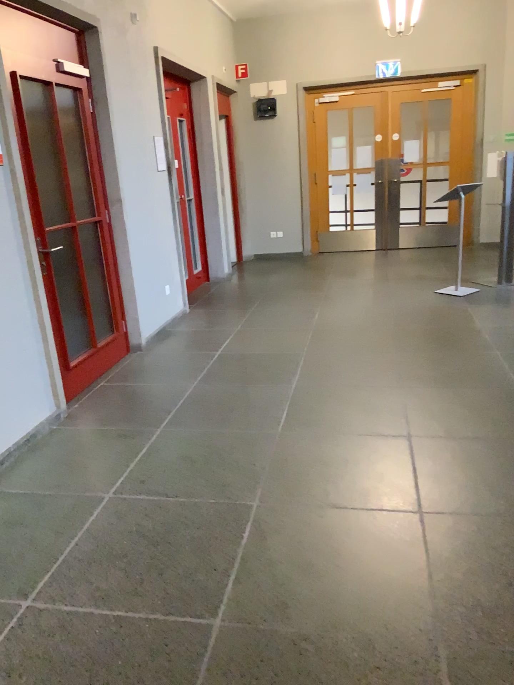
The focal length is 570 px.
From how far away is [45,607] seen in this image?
194 cm

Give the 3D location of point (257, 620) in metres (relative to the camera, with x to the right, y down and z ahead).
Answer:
(0.00, 0.92, 1.83)

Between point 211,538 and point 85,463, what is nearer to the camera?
point 211,538

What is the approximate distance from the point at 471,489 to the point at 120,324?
294cm

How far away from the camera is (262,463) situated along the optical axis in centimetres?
279

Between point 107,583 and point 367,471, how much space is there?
4.10 feet

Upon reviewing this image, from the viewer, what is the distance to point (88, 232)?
401 centimetres

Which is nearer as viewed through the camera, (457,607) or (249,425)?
(457,607)

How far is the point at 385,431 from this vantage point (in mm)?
3043

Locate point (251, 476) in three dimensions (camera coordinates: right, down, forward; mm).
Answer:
(-20, 666, 2678)

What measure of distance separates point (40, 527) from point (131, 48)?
12.5ft

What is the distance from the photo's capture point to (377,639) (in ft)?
5.64

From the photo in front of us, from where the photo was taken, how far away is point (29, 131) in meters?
3.18

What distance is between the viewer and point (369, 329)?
4766 millimetres

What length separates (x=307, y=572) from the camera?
6.65ft

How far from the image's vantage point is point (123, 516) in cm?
244

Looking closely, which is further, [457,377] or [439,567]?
[457,377]

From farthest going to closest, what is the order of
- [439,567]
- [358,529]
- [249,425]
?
[249,425] → [358,529] → [439,567]

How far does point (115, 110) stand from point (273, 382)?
2.43 m

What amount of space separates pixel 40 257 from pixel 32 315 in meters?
0.34

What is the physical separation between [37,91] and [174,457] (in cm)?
223

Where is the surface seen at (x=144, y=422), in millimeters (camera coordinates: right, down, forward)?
(-653, 516, 3336)

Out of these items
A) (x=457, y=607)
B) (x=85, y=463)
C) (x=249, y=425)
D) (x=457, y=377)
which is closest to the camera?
(x=457, y=607)
